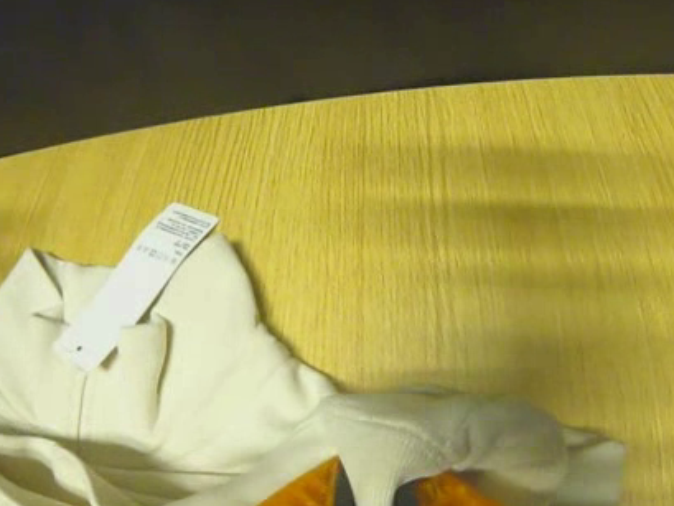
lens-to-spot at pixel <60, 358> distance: 26 centimeters
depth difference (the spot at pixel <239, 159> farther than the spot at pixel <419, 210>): 4 centimeters
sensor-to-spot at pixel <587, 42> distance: 26 centimeters
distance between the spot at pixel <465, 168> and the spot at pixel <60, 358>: 25 centimeters
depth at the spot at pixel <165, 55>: 28 centimeters
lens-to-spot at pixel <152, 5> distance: 24 centimeters
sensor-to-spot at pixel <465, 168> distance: 28 centimeters
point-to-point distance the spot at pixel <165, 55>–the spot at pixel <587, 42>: 25 centimeters
